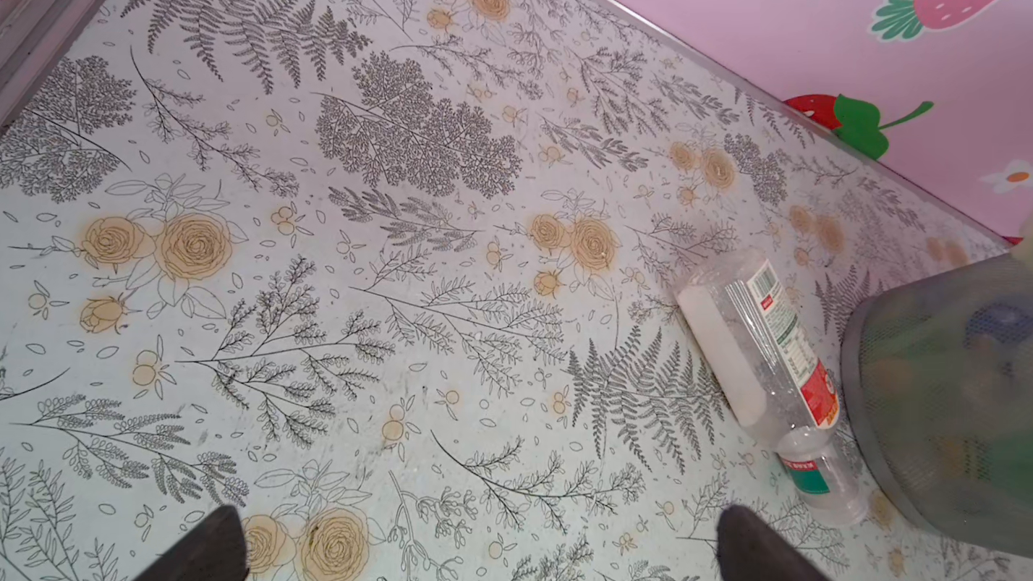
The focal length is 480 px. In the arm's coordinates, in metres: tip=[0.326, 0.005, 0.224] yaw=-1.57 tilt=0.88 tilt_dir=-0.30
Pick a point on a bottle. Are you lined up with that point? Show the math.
Bottle: at (734, 303)
Going straight down, the gripper lands at: (356, 482)
Error right in the image ≈ 0.242 m
Error up in the image ≈ 0.104 m
Image right, in the arm's axes = (cos(yaw), sin(yaw)) = (cos(-1.57), sin(-1.57)) = (0.001, -1.000)
Image up, in the arm's axes = (-sin(yaw), cos(yaw)) = (1.000, 0.001)
Move = error right × image right + error up × image up = 0.242 × (0.001, -1.000) + 0.104 × (1.000, 0.001) = (0.104, -0.242) m
Target = tip + move = (0.326, 0.005) + (0.104, -0.242) = (0.430, -0.237) m
Distance to move = √(0.104² + (-0.242)²) = 0.263 m
Lined up (within 0.02 m)? 0.263 ≥ 0.02, so no
